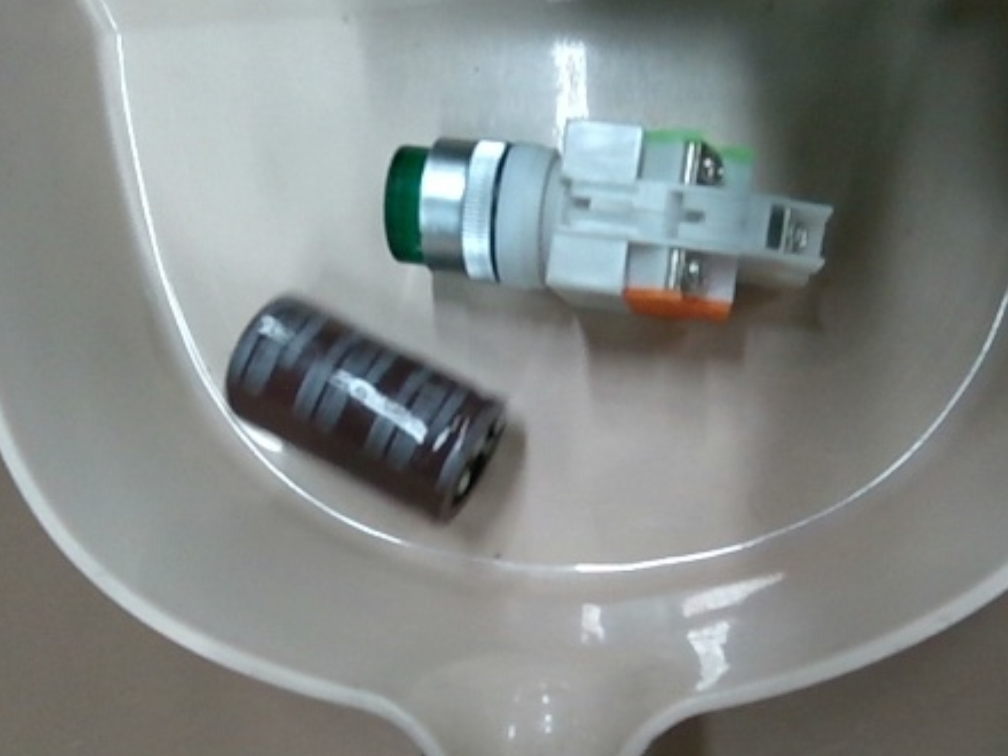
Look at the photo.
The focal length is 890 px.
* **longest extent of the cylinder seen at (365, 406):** 2.4 inches
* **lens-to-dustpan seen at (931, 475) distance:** 7.5 inches
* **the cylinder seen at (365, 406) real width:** 1.1 inches
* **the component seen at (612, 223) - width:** 1.4 inches
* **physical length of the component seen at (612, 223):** 3.6 inches
